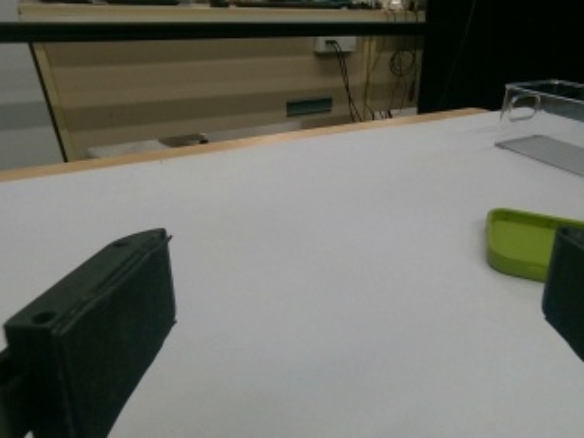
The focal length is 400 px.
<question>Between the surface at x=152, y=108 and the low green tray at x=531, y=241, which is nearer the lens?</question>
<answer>the low green tray at x=531, y=241</answer>
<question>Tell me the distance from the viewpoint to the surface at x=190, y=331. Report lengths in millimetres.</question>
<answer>about 212 mm</answer>
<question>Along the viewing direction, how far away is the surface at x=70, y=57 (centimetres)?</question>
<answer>about 123.7 cm</answer>
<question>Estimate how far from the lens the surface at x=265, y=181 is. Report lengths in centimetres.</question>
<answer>about 38.5 cm</answer>
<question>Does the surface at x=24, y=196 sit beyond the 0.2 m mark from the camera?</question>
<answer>yes</answer>
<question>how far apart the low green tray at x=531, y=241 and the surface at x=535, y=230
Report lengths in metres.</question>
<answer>about 0.019 m</answer>
